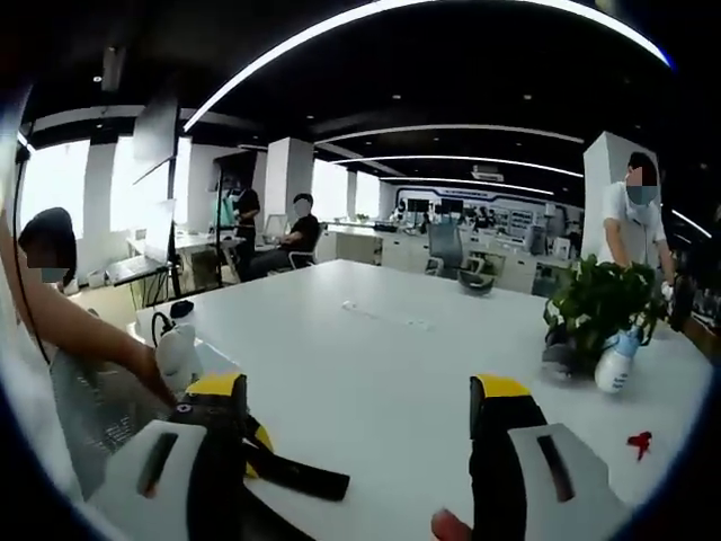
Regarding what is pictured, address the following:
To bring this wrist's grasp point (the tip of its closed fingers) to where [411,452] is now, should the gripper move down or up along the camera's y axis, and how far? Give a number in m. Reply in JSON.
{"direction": "down", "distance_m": 0.194}

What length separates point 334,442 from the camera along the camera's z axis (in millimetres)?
267

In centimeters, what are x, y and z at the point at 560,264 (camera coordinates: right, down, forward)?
(234.4, -7.5, 202.1)

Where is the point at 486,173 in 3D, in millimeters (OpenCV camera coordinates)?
(3156, -2420, 4921)

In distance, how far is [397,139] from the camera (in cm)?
461.6

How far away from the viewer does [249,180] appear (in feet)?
6.78

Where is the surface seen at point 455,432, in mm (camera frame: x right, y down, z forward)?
(148, 246, 278)

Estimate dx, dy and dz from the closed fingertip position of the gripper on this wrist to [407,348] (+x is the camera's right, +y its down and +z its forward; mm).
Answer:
(103, 128, 402)

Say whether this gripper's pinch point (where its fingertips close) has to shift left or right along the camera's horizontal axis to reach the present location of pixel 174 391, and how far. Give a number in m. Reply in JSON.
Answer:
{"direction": "left", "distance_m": 0.166}

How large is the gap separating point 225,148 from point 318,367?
548.3 centimetres

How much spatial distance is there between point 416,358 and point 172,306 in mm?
718

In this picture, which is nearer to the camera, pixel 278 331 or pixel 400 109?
pixel 278 331

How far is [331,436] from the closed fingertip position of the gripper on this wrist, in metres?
0.24

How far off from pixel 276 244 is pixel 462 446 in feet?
10.05

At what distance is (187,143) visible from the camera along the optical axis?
3.49 m

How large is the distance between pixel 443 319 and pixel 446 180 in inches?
226.23

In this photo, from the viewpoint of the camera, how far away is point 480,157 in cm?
447.8

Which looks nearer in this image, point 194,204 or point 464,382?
point 464,382

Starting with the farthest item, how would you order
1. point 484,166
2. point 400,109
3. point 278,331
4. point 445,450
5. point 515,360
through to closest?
point 484,166 > point 400,109 > point 278,331 > point 515,360 > point 445,450

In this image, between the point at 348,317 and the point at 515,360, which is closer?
the point at 515,360

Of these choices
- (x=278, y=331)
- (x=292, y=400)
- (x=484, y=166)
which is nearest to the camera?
(x=292, y=400)

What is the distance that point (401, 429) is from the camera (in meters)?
0.29

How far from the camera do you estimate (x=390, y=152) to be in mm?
5317

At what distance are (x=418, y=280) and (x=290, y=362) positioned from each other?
2.711 ft

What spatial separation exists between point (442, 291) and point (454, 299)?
9.4 centimetres

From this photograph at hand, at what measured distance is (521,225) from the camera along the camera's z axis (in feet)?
15.03

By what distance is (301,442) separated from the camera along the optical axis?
0.26m
